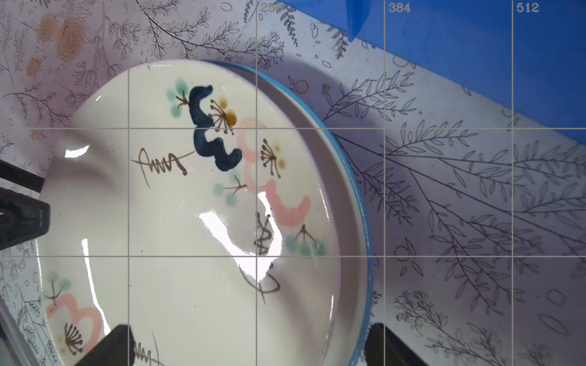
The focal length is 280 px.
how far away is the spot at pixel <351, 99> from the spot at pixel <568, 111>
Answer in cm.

8.8cm

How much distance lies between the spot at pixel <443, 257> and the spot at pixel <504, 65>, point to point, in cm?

8.5cm

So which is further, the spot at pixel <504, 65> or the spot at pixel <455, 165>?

the spot at pixel <455, 165>

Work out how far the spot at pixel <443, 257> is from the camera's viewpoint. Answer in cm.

15.4cm

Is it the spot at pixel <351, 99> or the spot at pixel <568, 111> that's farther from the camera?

the spot at pixel <351, 99>

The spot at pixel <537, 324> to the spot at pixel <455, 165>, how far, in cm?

7.5cm

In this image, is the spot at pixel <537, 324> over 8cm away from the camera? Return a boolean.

true

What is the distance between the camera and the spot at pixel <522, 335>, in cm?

14.5cm

